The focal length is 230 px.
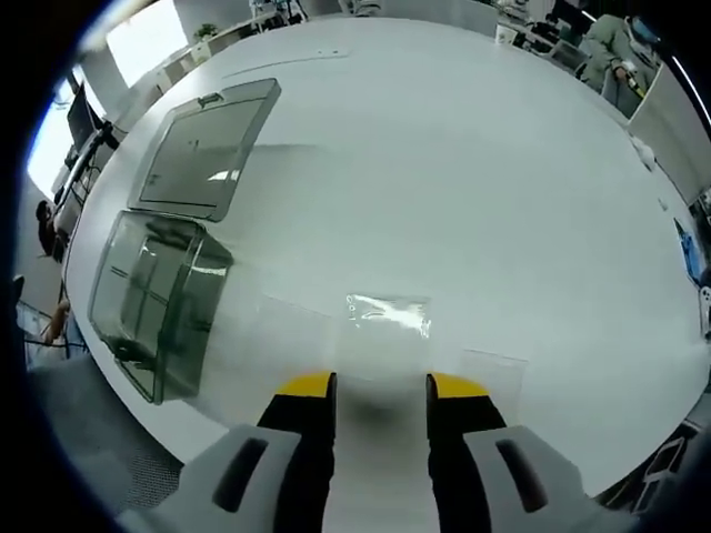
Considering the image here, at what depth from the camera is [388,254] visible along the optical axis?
15.1 cm

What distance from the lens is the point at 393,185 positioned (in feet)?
0.556

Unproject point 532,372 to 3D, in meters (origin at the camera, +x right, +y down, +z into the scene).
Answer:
(0.108, 0.069, 0.121)

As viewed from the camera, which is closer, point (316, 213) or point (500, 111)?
point (316, 213)

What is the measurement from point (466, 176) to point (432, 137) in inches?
2.15

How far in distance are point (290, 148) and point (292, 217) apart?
8.3 centimetres

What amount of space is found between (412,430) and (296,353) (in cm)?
8.4

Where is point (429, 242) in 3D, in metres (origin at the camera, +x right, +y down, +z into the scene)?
(0.038, -0.019, 0.153)

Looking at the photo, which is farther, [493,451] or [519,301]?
[519,301]

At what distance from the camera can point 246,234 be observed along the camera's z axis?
6.23 inches

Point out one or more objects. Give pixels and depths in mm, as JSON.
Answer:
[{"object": "white table", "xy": [478, 189], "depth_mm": 169}]

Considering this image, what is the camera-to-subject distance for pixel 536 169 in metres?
0.181

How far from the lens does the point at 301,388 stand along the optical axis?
88mm

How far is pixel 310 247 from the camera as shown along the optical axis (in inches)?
6.04

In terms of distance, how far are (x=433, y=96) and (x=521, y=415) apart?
13.06 inches

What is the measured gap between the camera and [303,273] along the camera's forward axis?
5.79 inches

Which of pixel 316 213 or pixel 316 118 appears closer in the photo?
pixel 316 213

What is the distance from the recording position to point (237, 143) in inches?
4.95
